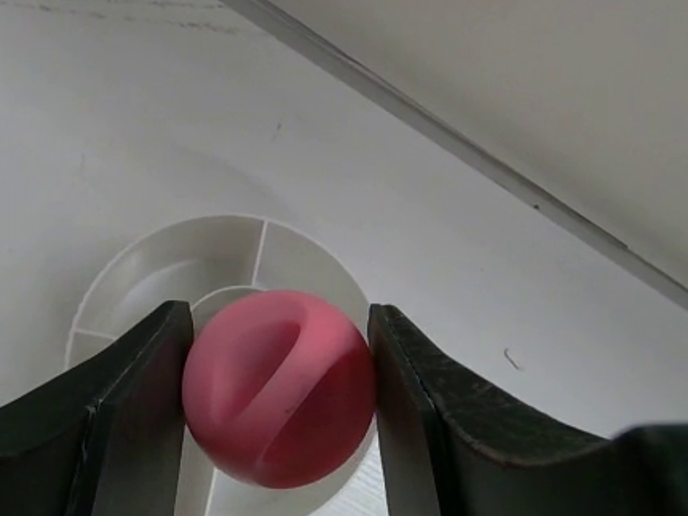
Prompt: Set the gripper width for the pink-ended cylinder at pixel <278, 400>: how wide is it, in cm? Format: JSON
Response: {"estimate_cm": 3.9}

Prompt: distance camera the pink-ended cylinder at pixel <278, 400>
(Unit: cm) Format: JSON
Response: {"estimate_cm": 11.9}

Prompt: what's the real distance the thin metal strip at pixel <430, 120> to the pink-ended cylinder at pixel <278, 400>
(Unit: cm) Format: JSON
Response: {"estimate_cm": 39.9}

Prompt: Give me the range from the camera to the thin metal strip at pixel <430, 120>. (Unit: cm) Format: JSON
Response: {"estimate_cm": 48.3}

